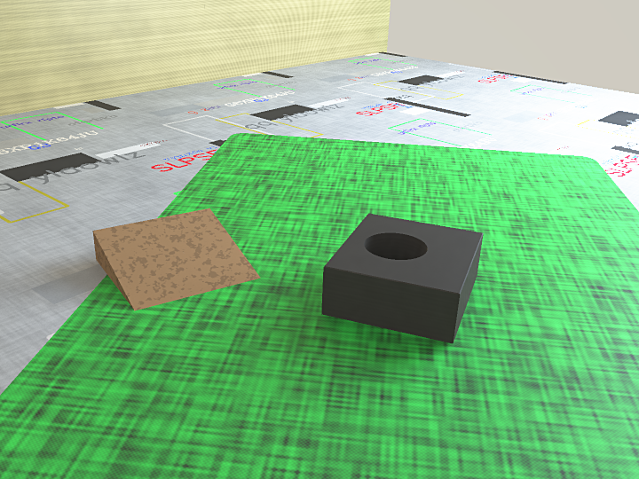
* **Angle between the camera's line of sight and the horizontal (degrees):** 25
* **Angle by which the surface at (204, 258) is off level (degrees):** 15
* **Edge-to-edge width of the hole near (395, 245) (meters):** 0.036
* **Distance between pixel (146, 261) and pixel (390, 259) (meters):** 0.144
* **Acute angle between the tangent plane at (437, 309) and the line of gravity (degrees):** 0
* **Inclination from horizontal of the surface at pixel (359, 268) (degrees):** 1
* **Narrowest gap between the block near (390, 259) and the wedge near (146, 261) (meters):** 0.048
